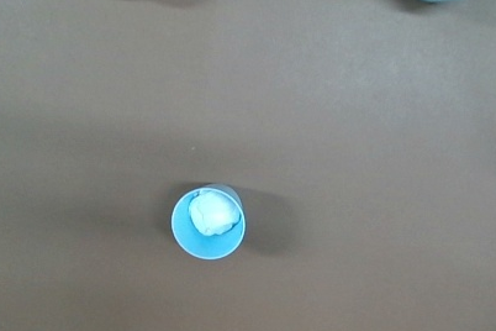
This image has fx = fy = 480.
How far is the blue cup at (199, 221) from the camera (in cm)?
55.3
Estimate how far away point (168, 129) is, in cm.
55.3
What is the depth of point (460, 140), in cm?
55.0
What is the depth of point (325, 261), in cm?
59.8
